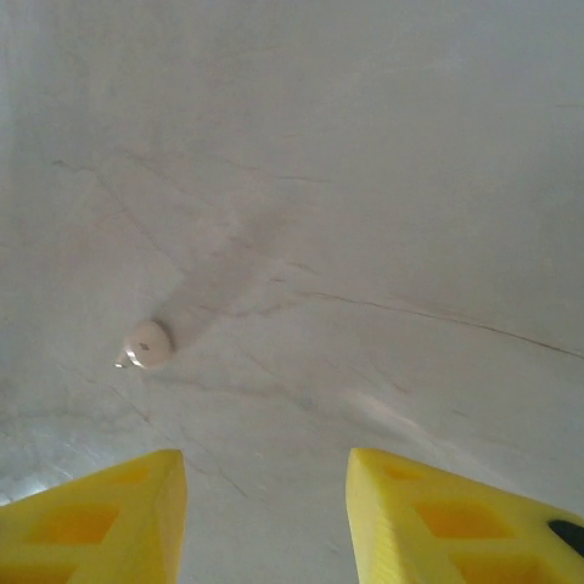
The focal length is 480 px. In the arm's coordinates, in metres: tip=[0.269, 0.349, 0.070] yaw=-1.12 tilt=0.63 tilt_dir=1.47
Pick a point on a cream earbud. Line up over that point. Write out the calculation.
Cream earbud: at (149, 343)
Where the gripper would land: (366, 388)
Offset right in the image ≈ -0.086 m
Offset up in the image ≈ 0.004 m
Image right, in the arm's axes = (cos(yaw), sin(yaw)) = (cos(-1.12), sin(-1.12)) = (0.436, -0.900)
Image up, in the arm's axes = (-sin(yaw), cos(yaw)) = (0.900, 0.436)
Move = offset right * image right + offset up * image up = -0.086 * (0.436, -0.900) + 0.004 * (0.900, 0.436) = (-0.034, 0.079) m
Goal = tip + move = (0.269, 0.349) + (-0.034, 0.079) = (0.235, 0.428) m
Distance to move = sqrt((-0.034)^2 + 0.079^2) = 0.086 m
Lined up already (within 0.02 m)? 0.086 >= 0.02, so no
